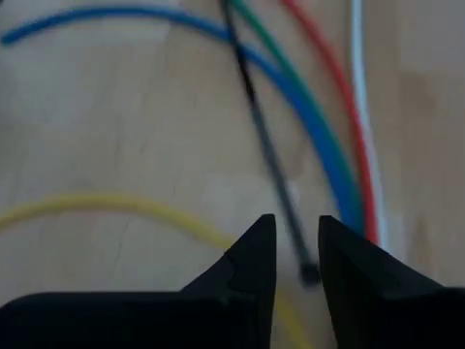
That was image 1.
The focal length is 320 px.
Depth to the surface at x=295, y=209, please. The z-distance from the camera to the surface at x=295, y=209 is 136 mm.
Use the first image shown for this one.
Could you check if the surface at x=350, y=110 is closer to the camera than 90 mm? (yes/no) No.
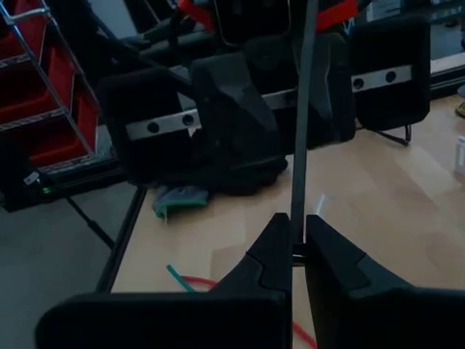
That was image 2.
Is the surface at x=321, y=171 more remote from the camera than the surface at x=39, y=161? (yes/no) No.
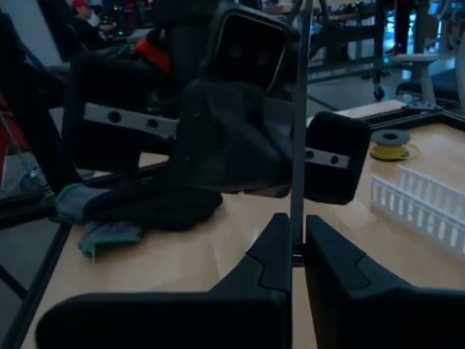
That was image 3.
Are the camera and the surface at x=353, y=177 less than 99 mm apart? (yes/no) No.
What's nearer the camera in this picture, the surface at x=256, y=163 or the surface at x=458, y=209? In this photo, of the surface at x=256, y=163 and the surface at x=458, y=209, the one closer to the camera is the surface at x=256, y=163.
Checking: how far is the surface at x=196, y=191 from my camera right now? Relative to the camera, the surface at x=196, y=191 sits at a depth of 489 mm.
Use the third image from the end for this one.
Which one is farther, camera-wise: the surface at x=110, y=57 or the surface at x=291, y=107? Seen from the camera, of the surface at x=110, y=57 and the surface at x=291, y=107 the further one is the surface at x=110, y=57.
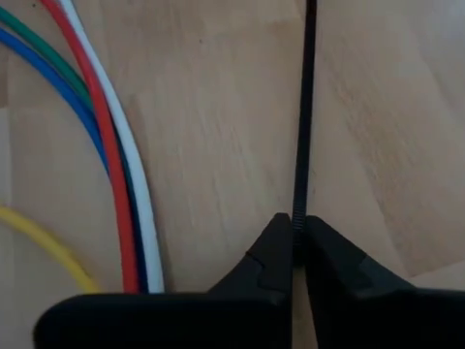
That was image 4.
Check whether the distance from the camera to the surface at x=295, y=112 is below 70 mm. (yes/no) No.
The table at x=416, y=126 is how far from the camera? The table at x=416, y=126 lies at roughly 109 mm from the camera.
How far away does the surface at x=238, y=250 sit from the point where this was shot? Relative to the camera, the surface at x=238, y=250 sits at a depth of 103 mm.
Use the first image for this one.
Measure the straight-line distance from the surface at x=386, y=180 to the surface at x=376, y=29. The vector from the surface at x=386, y=180 to the surface at x=376, y=29 has a length of 88 mm.
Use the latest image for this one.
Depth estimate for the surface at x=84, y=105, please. The surface at x=84, y=105 sits 123 mm from the camera.
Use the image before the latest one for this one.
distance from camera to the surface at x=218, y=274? From the lens, the surface at x=218, y=274 is about 368 mm away.
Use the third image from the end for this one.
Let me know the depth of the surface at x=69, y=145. By my estimate, the surface at x=69, y=145 is 2045 mm from the camera.
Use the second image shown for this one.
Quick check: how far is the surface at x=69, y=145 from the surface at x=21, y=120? A string stretched from the surface at x=69, y=145 to the surface at x=21, y=120 would measure 275 mm.
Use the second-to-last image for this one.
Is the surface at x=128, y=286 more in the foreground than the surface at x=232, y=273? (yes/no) No.
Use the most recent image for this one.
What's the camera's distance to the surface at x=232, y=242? Looking through the camera, the surface at x=232, y=242 is about 104 mm away.
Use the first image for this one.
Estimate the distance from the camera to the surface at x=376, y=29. From the lens, the surface at x=376, y=29 is about 165 mm away.
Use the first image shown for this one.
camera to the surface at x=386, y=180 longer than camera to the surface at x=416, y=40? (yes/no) No.
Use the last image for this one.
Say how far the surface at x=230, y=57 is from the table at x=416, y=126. Measured point to point, the surface at x=230, y=57 and the table at x=416, y=126 are 76 mm apart.
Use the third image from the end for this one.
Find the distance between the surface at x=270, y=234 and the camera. The camera sees the surface at x=270, y=234 at a depth of 85 mm.
